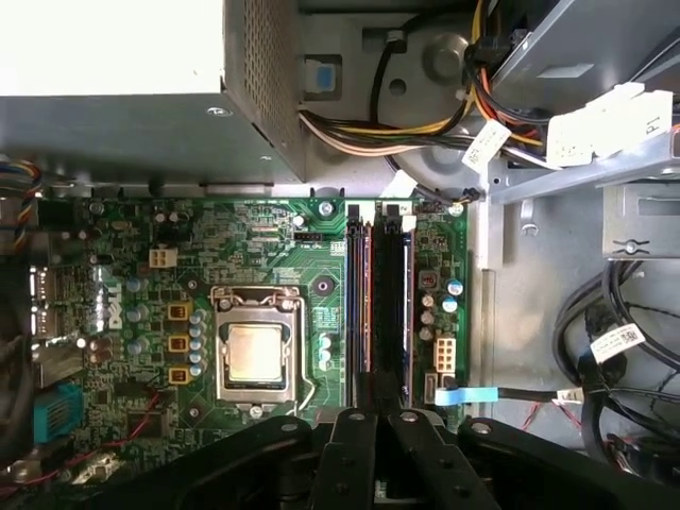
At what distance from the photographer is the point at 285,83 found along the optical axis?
177 mm

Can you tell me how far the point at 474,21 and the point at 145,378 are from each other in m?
0.261

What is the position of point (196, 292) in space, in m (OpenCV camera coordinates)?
(-0.083, 0.019, 0.240)

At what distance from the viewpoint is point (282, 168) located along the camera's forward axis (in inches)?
7.62

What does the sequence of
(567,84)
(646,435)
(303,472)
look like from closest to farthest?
(303,472)
(567,84)
(646,435)

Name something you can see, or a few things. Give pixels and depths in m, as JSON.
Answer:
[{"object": "ram", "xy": [369, 308], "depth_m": 0.221}, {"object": "CPU socket", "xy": [256, 352], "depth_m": 0.235}, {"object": "board", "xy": [267, 230], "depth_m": 0.237}]

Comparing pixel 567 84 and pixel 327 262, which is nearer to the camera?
pixel 567 84

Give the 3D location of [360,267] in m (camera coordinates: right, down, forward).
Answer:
(0.011, 0.004, 0.229)

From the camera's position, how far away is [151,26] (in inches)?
3.66

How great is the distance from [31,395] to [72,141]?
0.129 meters

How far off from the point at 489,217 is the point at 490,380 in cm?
9.9

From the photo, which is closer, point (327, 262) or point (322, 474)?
point (322, 474)

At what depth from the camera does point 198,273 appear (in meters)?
0.240

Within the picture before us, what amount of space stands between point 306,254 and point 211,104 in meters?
0.140

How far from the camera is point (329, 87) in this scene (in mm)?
241

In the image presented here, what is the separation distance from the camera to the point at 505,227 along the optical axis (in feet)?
0.816

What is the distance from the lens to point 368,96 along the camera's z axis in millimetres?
241

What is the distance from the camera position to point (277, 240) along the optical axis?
0.779 feet
